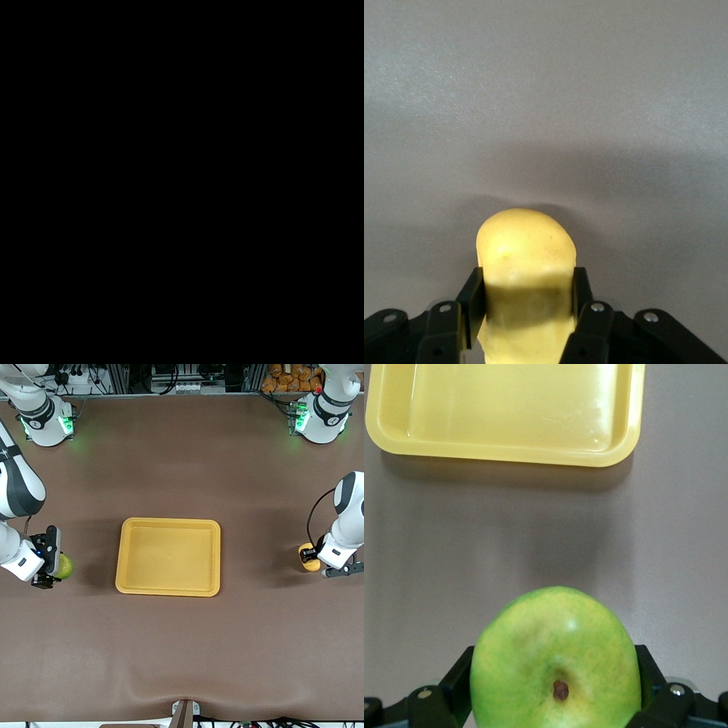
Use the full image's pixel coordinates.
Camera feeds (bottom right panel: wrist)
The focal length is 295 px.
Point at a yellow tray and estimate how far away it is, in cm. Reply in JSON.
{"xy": [509, 411], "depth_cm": 29.8}
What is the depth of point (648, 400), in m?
0.30
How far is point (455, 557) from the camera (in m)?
0.29
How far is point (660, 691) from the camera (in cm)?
10.7
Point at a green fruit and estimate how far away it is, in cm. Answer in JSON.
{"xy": [557, 660], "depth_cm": 10.8}
